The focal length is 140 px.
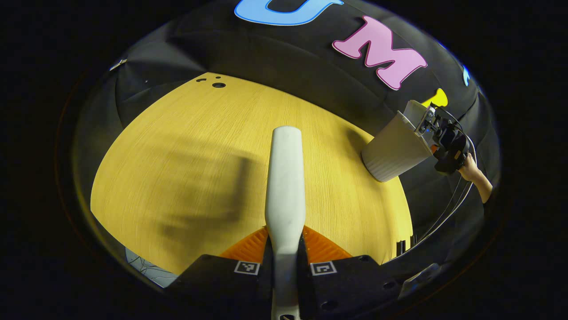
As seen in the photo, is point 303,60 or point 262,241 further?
point 303,60

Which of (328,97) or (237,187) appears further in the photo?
(328,97)

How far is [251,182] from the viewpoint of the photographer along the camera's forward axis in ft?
0.785

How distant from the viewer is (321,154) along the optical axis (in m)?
0.365

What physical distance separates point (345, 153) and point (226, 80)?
0.531 metres

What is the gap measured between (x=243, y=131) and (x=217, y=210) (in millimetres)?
202

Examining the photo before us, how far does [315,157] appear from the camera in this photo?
34.9 centimetres

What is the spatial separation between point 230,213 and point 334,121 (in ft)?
1.751

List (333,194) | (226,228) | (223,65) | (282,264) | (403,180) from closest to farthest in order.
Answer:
(282,264), (226,228), (333,194), (223,65), (403,180)

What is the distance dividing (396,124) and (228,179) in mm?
485

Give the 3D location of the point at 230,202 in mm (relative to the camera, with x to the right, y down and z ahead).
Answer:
(-82, 69, 203)

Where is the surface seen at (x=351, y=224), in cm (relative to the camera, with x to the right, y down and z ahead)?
(15.1, 15.7, 26.5)

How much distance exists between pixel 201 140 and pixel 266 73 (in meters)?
0.408

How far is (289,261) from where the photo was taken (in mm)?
87

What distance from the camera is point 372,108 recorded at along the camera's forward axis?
50.3 centimetres

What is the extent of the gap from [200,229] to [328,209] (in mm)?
239

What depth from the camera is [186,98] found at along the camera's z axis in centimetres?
29.4

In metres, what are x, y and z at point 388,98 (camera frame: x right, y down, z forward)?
(0.444, -0.313, 0.421)

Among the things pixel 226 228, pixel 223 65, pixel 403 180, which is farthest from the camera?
pixel 403 180

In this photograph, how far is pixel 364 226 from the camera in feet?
0.899

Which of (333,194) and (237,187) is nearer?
(237,187)

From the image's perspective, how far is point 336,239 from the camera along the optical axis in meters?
0.229

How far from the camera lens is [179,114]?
25.5 centimetres
